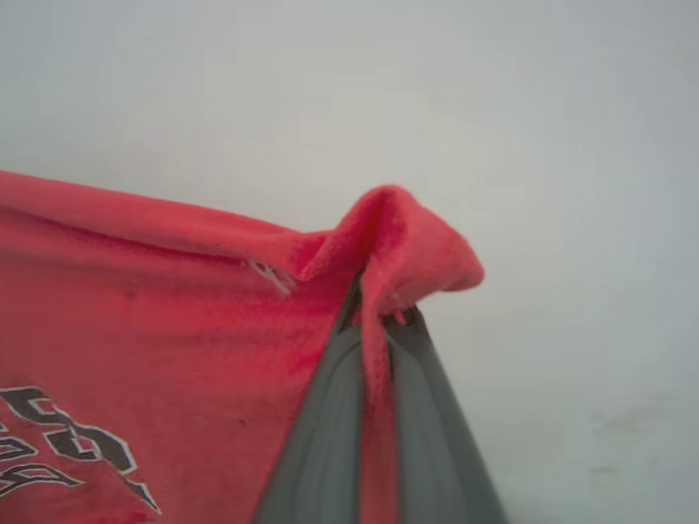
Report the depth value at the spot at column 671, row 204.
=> roughly 0.319m
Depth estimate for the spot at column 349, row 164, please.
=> roughly 0.370m
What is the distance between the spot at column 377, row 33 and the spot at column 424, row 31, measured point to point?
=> roughly 0.043m
